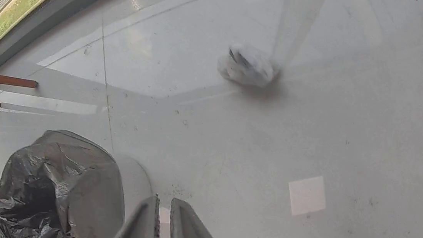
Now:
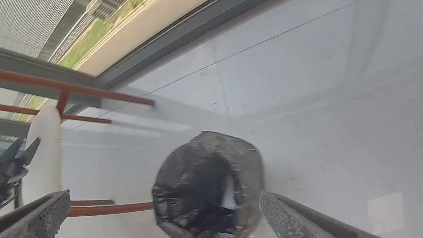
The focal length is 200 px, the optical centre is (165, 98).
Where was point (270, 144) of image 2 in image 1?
[154, 147]
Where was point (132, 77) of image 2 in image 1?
[22, 52]
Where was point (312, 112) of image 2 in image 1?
[211, 111]
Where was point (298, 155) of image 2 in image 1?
[188, 165]
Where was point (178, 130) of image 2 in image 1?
[59, 119]
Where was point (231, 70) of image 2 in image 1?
[119, 49]
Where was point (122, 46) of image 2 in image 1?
[10, 14]
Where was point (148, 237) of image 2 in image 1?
out of view
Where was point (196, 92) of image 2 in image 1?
[79, 74]
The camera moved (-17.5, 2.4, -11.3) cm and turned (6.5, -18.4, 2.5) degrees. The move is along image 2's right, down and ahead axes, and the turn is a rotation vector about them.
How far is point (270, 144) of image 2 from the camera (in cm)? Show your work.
In image 1: (154, 147)
Lens distortion: too large to triangulate
Depth ≈ 50.8 cm
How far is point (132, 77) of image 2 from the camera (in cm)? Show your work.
In image 1: (22, 52)
Lens distortion: too large to triangulate
Depth ≈ 100.4 cm
